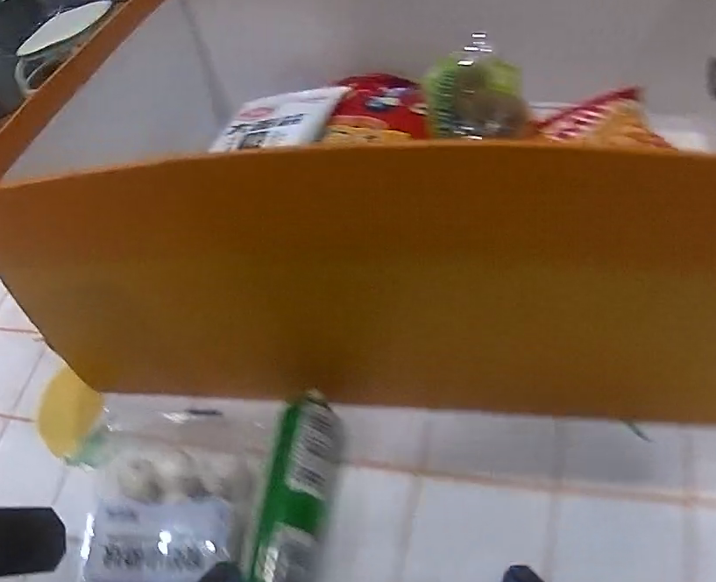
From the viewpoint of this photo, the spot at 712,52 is 294 millimetres away.
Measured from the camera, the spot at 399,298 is 195 millimetres away.
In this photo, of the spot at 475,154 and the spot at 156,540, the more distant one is the spot at 156,540.
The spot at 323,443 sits 219 millimetres from the camera.
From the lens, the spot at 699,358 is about 189 millimetres away.
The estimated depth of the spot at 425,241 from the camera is 176 millimetres.
